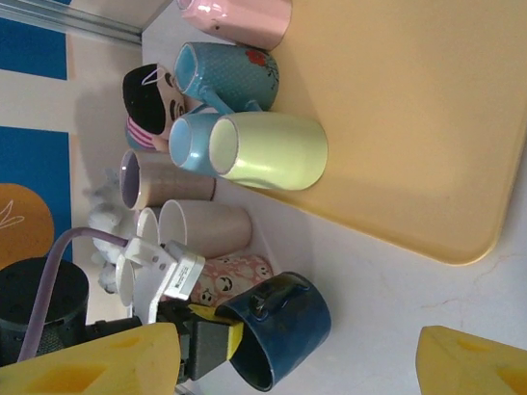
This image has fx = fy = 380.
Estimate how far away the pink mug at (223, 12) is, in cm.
42.9
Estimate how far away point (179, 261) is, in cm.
31.6
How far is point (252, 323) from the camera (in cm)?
34.5
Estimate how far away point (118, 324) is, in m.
0.323
